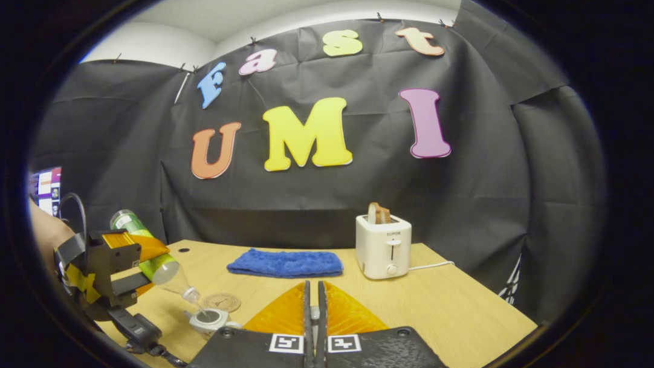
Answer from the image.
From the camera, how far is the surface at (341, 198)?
68.3 cm
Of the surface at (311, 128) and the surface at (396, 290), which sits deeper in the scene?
the surface at (311, 128)
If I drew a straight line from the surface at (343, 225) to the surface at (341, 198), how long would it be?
11.0 cm
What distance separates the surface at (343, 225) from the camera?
68.3 cm
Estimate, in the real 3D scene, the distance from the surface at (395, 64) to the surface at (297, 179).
71.9 cm
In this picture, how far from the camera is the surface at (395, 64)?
66.0 cm
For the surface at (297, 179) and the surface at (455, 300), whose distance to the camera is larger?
the surface at (297, 179)
